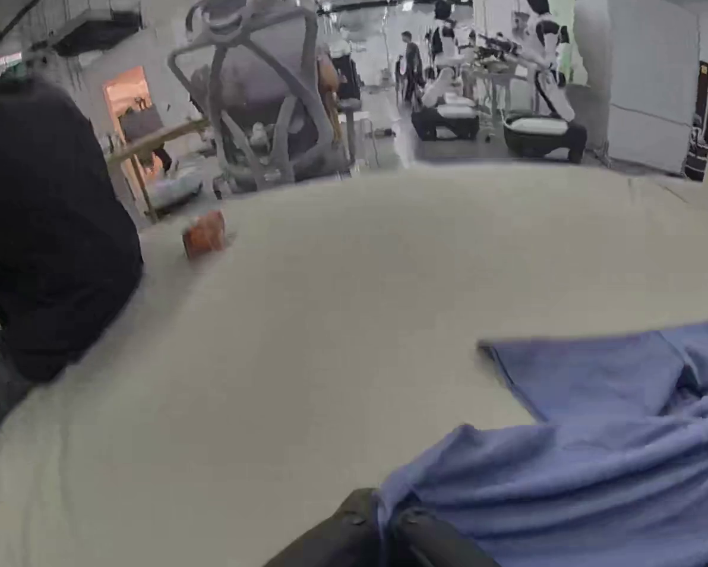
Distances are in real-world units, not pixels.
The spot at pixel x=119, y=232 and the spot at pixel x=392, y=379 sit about 0.597 meters from each other.
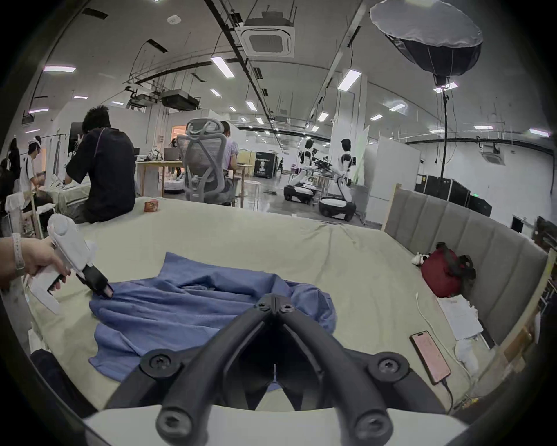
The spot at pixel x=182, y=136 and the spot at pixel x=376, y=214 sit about 3.097 meters from each other.
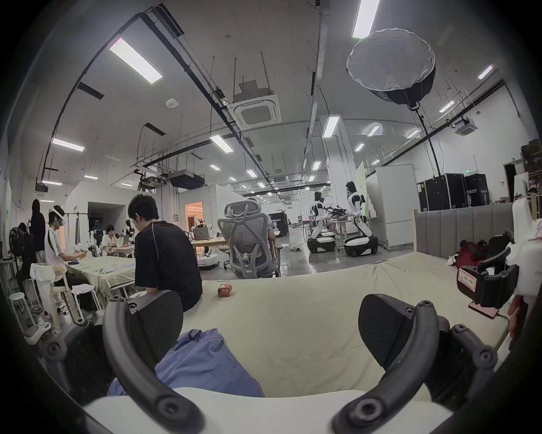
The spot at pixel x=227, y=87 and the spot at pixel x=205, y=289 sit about 4.582 meters from each other.
